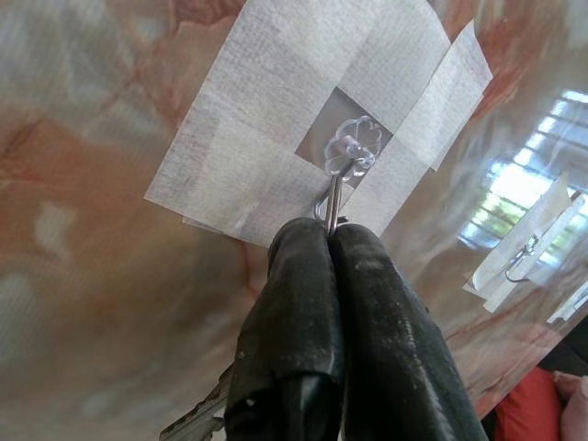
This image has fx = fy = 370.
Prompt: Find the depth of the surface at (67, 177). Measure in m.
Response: About 0.087 meters from the camera.

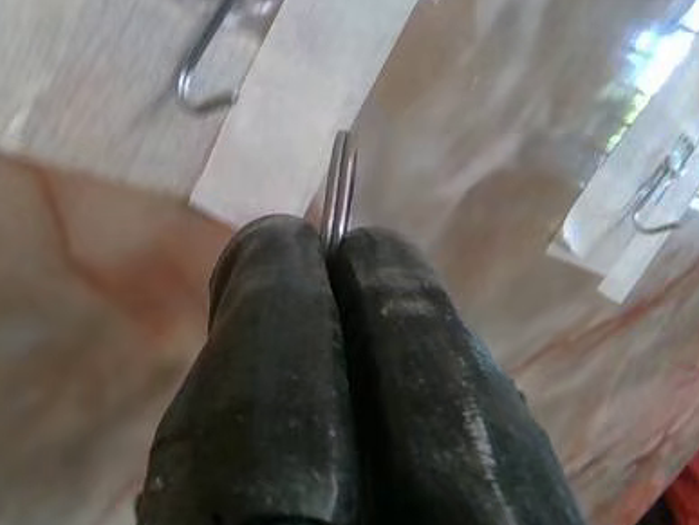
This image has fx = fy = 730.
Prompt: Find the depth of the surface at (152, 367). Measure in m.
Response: About 0.164 meters from the camera.

